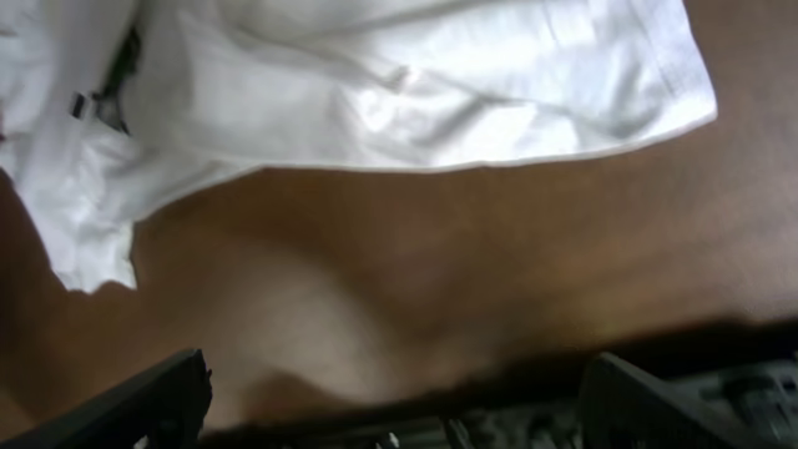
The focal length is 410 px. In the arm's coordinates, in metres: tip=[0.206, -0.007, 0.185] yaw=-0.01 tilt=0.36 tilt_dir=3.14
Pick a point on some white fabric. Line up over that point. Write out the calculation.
White fabric: pixel (353, 85)
Where the gripper would land: (503, 159)
Gap right in the image ≈ -0.106 m
Gap up in the image ≈ 0.041 m
Image right, in the arm's axes = (cos(yaw), sin(yaw)) = (cos(-0.01), sin(-0.01)) = (1.000, -0.010)
Image up, in the arm's axes = (-sin(yaw), cos(yaw)) = (0.010, 1.000)
Move = gap right · image right + gap up · image up = -0.106 · (1.000, -0.010) + 0.041 · (0.010, 1.000) = (-0.106, 0.042) m
New position = tip + move = (0.206, -0.007) + (-0.106, 0.042) = (0.100, 0.035) m
Distance to move = √((-0.106)² + 0.042²) = 0.114 m
Lined up already (within 0.02 m)? 0.114 ≥ 0.02, so no
